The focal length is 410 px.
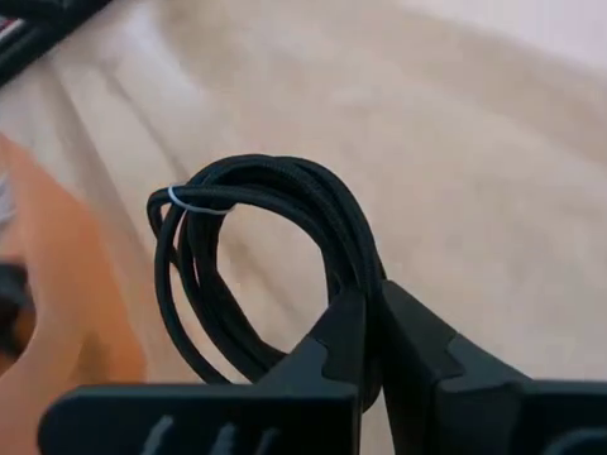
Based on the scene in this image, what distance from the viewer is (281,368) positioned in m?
0.062

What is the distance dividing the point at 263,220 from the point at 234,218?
0.79 inches

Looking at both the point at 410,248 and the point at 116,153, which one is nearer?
the point at 410,248

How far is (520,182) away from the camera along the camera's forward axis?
0.568 ft

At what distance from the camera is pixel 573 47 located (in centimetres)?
19.7

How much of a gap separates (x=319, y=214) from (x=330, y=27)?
230 mm

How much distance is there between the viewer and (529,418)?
0.036 meters

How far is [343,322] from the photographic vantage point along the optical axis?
0.079m

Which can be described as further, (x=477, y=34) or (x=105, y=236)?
(x=105, y=236)

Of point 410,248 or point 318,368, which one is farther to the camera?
point 410,248

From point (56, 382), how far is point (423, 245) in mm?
154

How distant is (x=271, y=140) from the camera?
0.831 feet

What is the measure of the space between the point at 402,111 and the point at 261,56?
137mm

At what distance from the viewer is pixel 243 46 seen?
1.069 feet

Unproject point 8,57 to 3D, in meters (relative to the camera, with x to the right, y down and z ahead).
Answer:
(-0.332, -0.192, 0.473)

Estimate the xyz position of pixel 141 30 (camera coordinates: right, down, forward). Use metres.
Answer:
(-0.165, -0.201, 0.423)

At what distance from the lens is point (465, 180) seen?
7.28 inches

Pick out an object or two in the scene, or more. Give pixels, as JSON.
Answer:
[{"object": "black USB-C cable coil", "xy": [258, 253]}]
